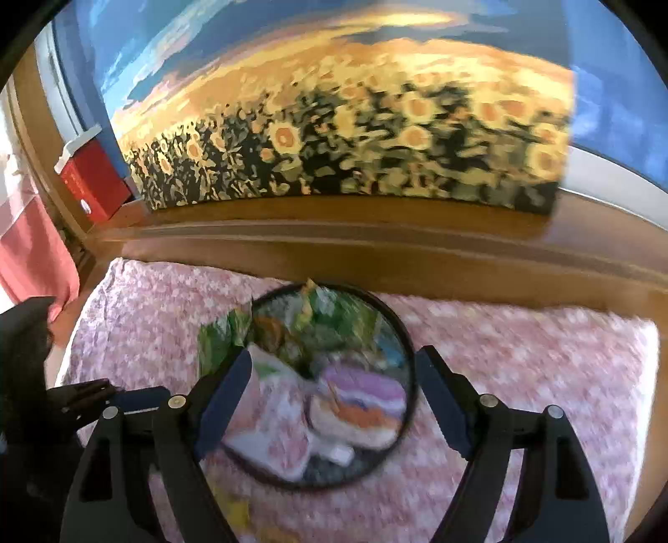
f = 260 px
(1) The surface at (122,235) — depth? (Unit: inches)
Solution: Approximately 12.6 inches.
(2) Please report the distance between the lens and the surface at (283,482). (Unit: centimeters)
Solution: Approximately 13.7 centimeters.
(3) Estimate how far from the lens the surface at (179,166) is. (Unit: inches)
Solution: Approximately 9.1 inches.
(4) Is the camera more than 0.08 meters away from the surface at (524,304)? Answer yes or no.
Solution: Yes.
